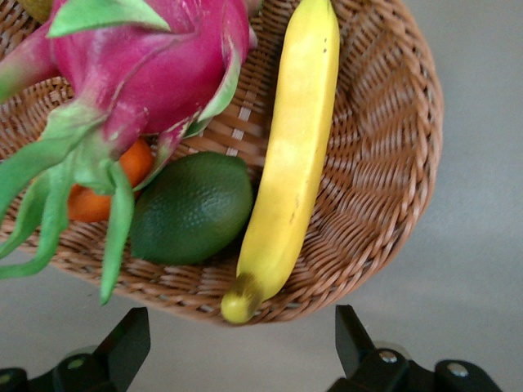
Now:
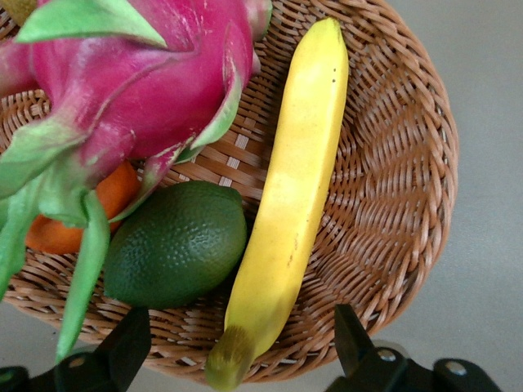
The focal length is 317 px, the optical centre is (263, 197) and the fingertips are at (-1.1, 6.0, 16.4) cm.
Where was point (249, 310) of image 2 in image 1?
[257, 260]
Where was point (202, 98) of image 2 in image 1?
[204, 75]
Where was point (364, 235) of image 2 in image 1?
[360, 194]
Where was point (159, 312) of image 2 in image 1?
[180, 269]
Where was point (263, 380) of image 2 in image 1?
[272, 321]
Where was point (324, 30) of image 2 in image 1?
[314, 2]
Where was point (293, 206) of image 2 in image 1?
[293, 169]
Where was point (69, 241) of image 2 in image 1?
[98, 209]
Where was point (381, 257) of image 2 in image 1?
[375, 212]
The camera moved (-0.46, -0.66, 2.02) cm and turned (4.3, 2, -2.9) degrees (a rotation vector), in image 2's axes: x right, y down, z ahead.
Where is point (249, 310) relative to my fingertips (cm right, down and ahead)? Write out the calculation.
In image 1: (257, 260)
Lens distortion: small
Without the rotation = (257, 260) rotated by (-4.3, -2, 2.9) degrees = (242, 285)
Shift in y = 285 − 310 = -25 px
Pixels from centre = 285 − 197 = 88 px
Depth = (focal length × move down − pixels from centre × move ahead) / shift = (317 × (-0.66) − 88 × 2.02) / (-25) = (-209.22 − 177.76) / (-25) = -386.98 / (-25) = 15.5 cm
Right of the camera = (x − centre x) × depth / focal length = (249 − 263) × 15.5 / 317 = -0.7 cm
Down from the camera = (y − centre y) × depth / focal length = (310 − 197) × 15.5 / 317 = 5.5 cm
Offset = (right, down, depth) − fingertips = (-0.7, 5.5, 15.5) − (-1.1, 6.0, 16.4) = (0.4, -0.5, -0.9) cm
Is that point where the fingertips would close? yes
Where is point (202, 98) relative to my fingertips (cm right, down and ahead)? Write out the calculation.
In image 1: (204, 75)
Lens distortion: small
Without the rotation = (204, 75) rotated by (-4.3, -2, 2.9) degrees = (200, 98)
Shift in x = 200 − 202 = -2 px, too small to triangulate
Depth ≈ 15.3 cm
Right of the camera = (x − centre x) × depth / focal length = (202 − 263) × 15.3 / 317 = -2.9 cm
Down from the camera = (y − centre y) × depth / focal length = (98 − 197) × 15.3 / 317 = -4.8 cm
Offset = (right, down, depth) − fingertips = (-2.9, -4.8, 15.3) − (-1.1, 6.0, 16.4) = (-1.8, -10.8, -1.1) cm
Is that point where the fingertips would close? no
